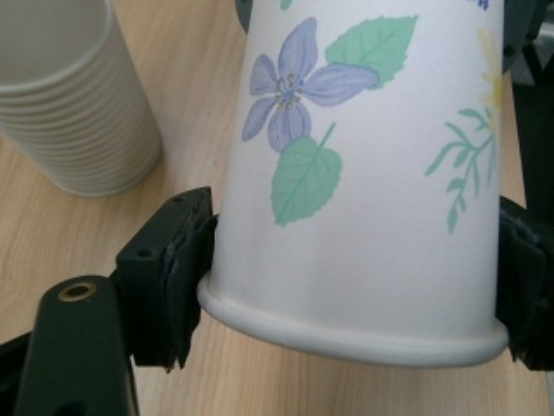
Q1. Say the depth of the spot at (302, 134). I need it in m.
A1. 0.069 m from the camera.

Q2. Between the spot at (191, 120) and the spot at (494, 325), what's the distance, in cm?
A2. Just about 22.5 cm.

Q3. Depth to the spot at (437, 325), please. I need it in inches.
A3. It's about 2.5 in away.

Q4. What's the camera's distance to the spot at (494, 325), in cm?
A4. About 7.1 cm.

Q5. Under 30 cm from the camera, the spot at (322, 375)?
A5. yes

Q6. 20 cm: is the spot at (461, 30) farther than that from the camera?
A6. no

